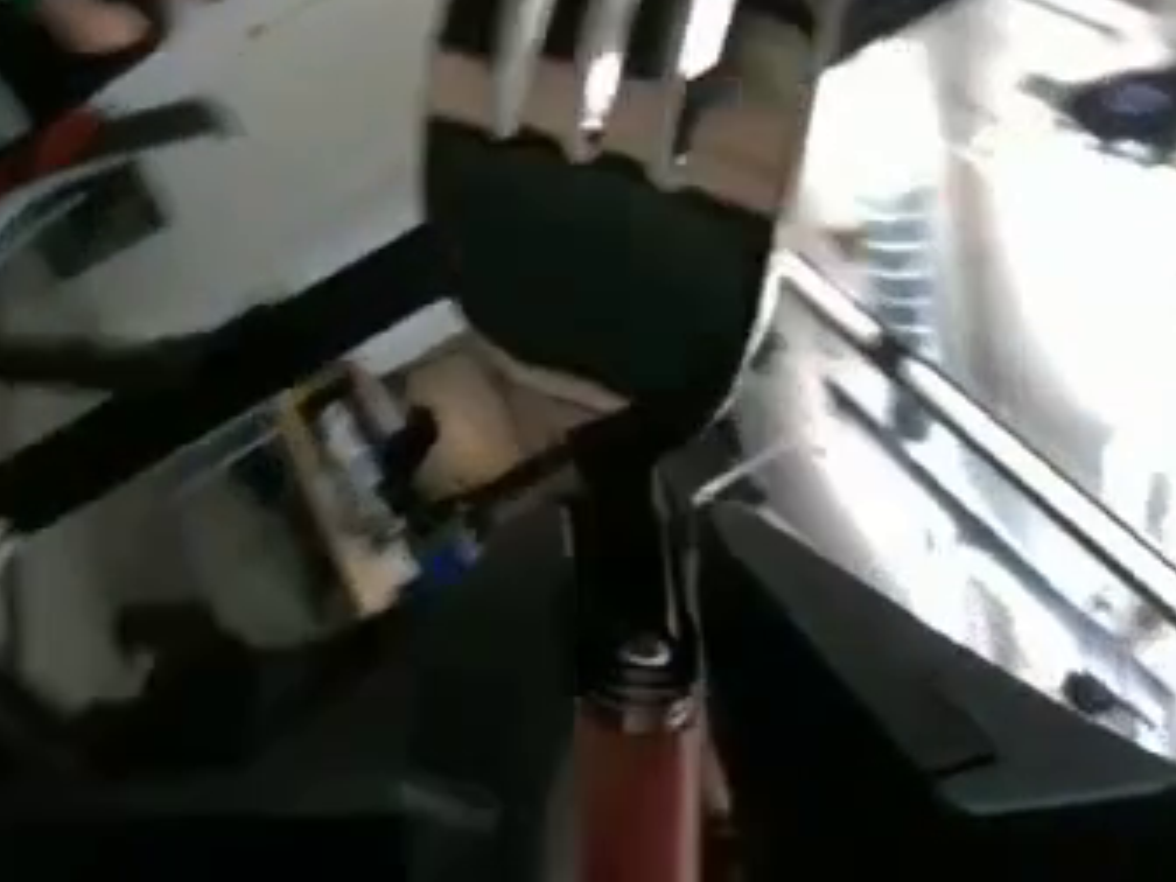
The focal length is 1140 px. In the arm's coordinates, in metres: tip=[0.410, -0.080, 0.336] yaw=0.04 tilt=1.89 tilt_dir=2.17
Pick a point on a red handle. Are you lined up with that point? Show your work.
Red handle: at (621, 803)
Spot straight below the gripper: left of the image
Error right in the image ~ 0.017 m
Error up in the image ~ -0.007 m
Image right, in the arm's axes = (cos(yaw), sin(yaw)) = (cos(0.04), sin(0.04)) = (0.999, 0.040)
Image up, in the arm's axes = (-sin(yaw), cos(yaw)) = (-0.040, 0.999)
Move = error right * image right + error up * image up = 0.017 * (0.999, 0.040) + (-0.007) * (-0.040, 0.999) = (0.017, -0.006) m
New position = tip + move = (0.410, -0.080) + (0.017, -0.006) = (0.427, -0.086) m
Distance to move = sqrt(0.017**2 + (-0.006)**2) = 0.018 m
Lined up (within 0.02 m)? 0.018 < 0.02, so yes
